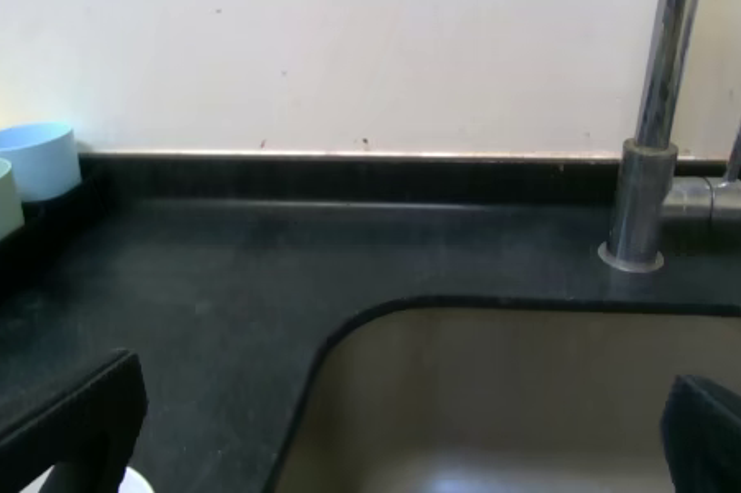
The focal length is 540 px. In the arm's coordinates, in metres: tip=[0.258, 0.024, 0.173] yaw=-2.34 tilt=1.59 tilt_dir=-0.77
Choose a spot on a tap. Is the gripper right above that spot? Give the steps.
Tap: at (656, 196)
Spot straight below the gripper: below the picture
Error right in the picture ≈ 0.167 m
Error up in the picture ≈ 0.270 m
Picture right, in the arm's axes = (cos(yaw), sin(yaw)) = (cos(-2.34), sin(-2.34)) = (-0.696, -0.718)
Picture up, in the arm's axes = (-sin(yaw), cos(yaw)) = (0.718, -0.696)
Move = error right × picture right + error up × picture up = 0.167 × (-0.696, -0.718) + 0.270 × (0.718, -0.696) = (0.078, -0.308) m
Goal = tip + move = (0.258, 0.024) + (0.078, -0.308) = (0.336, -0.284) m
Length of the move = √(0.078² + (-0.308)²) = 0.318 m
Lined up (within 0.02 m)? 0.318 ≥ 0.02, so no
